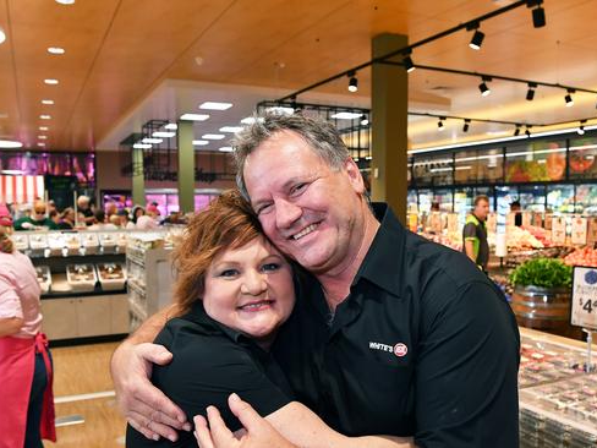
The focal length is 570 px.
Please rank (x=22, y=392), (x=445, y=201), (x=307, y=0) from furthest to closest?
(x=445, y=201) → (x=307, y=0) → (x=22, y=392)

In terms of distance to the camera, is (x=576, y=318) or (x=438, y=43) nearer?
(x=576, y=318)

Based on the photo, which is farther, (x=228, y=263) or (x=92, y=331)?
(x=92, y=331)

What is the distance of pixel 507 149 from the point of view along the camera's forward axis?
53.0ft

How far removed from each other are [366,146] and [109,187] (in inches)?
578

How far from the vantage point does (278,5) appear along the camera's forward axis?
5893 mm

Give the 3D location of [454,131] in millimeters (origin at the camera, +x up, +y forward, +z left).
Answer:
(2616, 15919, -4419)

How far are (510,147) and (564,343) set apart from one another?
546 inches

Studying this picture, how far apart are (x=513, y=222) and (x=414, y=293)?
35.0 ft

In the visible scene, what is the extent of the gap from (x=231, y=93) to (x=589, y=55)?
5.71 metres

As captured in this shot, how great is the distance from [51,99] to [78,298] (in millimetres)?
5738

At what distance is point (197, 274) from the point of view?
149 centimetres

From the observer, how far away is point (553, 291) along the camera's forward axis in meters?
4.79

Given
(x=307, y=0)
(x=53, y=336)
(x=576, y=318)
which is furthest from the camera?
(x=53, y=336)

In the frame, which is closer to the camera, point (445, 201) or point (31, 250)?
point (31, 250)

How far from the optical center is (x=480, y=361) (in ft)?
3.57

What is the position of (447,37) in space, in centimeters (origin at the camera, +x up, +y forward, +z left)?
(233, 703, -186)

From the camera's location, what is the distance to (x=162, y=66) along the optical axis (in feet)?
28.4

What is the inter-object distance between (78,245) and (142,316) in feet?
10.6

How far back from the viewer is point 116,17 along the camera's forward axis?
632cm

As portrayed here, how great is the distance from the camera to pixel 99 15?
624cm

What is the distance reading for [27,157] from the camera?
21140mm

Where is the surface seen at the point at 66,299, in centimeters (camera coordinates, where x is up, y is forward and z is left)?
(-94, 732, 288)
